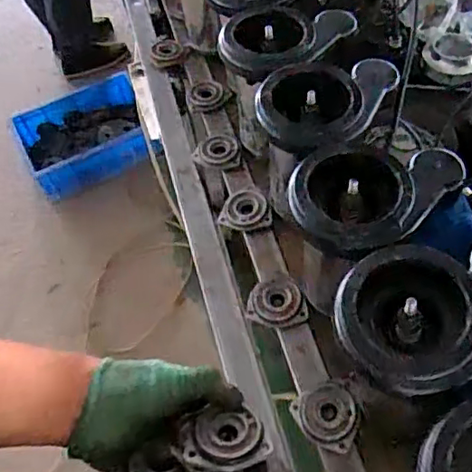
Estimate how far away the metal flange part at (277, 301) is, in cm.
63.8
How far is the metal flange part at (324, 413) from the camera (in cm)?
55.4
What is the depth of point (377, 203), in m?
0.52
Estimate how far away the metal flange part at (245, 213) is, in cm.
72.3
